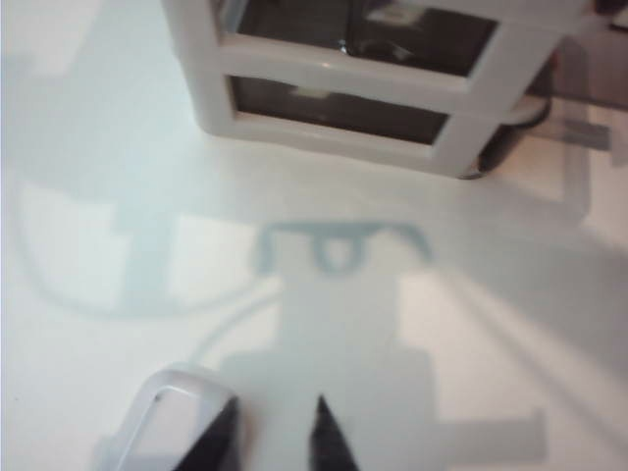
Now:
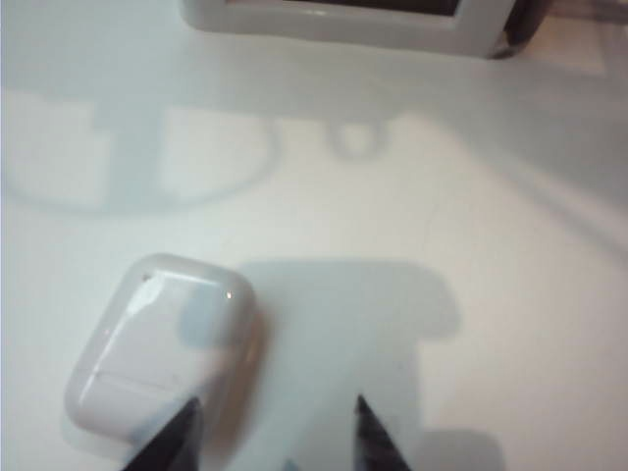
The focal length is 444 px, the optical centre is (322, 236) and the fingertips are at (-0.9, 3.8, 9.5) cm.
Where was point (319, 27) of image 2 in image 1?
[315, 144]
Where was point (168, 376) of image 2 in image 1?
out of view
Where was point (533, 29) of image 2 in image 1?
[500, 160]
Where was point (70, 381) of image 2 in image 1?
out of view
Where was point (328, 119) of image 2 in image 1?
[315, 231]
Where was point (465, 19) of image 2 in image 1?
[442, 149]
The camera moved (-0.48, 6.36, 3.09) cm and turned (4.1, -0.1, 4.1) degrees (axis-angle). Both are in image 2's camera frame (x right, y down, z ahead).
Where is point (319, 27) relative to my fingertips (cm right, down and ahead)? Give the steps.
Same point in image 1: (315, 144)
Lens distortion: small
Without the rotation = (315, 144) rotated by (-4.1, 0.1, -4.1) degrees = (311, 177)
Shift in y = 177 - 27 = 150 px
Pixels from centre = 177 - 236 = -59 px
Depth = (focal length * move down - pixels from centre * move ahead) / shift = (444 * 6.36 - (-59) * 3.09) / 150 = (2823.84 - (-182.31)) / 150 = 3006.15 / 150 = 20.0 cm
Right of the camera = (x - centre x) * depth / focal length = (319 - 322) * 20.0 / 444 = -0.1 cm
Down from the camera = (y - centre y) * depth / focal length = (27 - 236) * 20.0 / 444 = -9.4 cm
Offset = (right, down, depth) - fingertips = (-0.1, -9.4, 20.0) - (-0.9, 3.8, 9.5) = (0.8, -13.2, 10.5) cm
Would closing now pinch that exact spot? no
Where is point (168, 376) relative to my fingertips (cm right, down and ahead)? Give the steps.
Same point in image 1: out of view, so can't triangulate
Estimated depth ≈ 12.0 cm
Right of the camera = (x - centre x) * depth / focal length = (168 - 322) * 12.0 / 444 = -4.2 cm
Down from the camera = (y - centre y) * depth / focal length = (376 - 236) * 12.0 / 444 = 3.8 cm
Offset = (right, down, depth) - fingertips = (-4.2, 3.8, 12.0) - (-0.9, 3.8, 9.5) = (-3.3, 0.0, 2.5) cm
Would closing now pinch that exact spot? no
